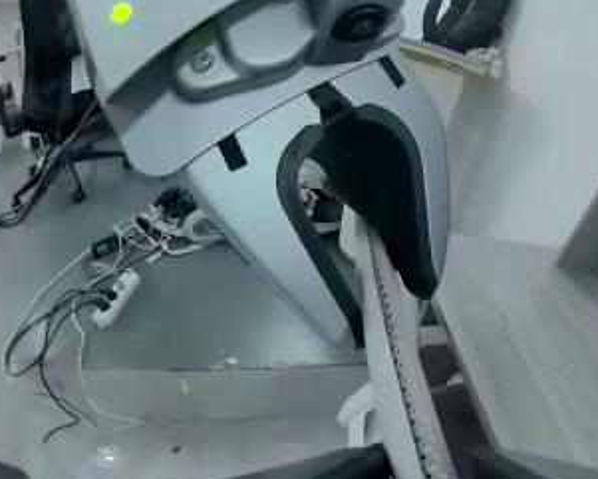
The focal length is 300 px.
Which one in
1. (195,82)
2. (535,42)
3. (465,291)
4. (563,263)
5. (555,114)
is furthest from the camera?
(535,42)

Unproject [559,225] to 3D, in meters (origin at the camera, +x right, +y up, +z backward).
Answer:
(0.637, 0.066, -0.572)

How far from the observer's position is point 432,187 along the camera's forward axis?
0.126m

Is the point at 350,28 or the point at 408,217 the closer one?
the point at 350,28

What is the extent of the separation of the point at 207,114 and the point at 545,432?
373 millimetres

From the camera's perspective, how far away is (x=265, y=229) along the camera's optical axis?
123mm

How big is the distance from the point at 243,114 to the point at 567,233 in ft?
2.567

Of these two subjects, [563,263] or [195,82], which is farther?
[563,263]

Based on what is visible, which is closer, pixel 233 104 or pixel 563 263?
pixel 233 104

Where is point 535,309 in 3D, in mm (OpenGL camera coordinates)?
(348, -97, -347)

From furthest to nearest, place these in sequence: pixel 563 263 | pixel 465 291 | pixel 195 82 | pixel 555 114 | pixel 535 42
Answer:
pixel 535 42 → pixel 555 114 → pixel 563 263 → pixel 465 291 → pixel 195 82

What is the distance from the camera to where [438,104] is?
78.6 cm

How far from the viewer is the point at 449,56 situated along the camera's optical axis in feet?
2.304

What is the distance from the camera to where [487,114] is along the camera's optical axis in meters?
0.945

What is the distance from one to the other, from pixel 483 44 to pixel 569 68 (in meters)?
0.442

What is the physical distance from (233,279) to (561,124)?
3.589 feet

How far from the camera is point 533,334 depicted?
1.001 feet

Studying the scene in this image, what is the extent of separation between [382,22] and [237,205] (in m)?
0.090

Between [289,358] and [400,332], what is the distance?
0.747 metres

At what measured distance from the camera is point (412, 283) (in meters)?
0.133

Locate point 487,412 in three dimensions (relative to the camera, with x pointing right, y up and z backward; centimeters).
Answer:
(17.7, -17.4, -22.5)

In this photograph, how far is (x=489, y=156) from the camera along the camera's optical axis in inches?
36.00

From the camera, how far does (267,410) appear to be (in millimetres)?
895
